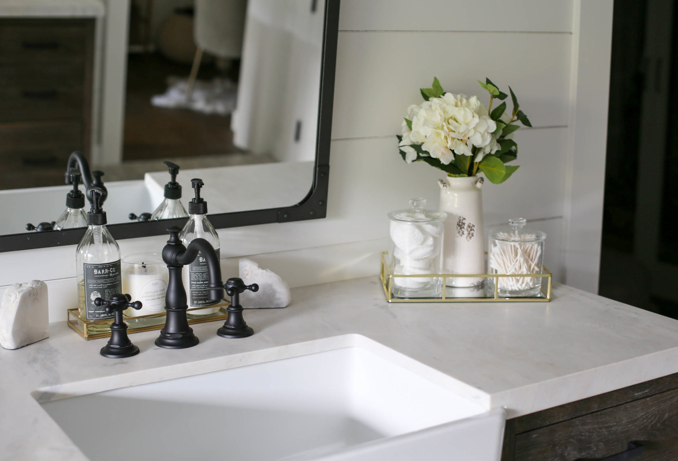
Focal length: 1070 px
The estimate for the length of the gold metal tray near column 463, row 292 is 1 foot.
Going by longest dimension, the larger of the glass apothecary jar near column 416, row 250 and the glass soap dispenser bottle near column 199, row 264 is the glass soap dispenser bottle.
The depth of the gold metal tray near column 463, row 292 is 6 feet.
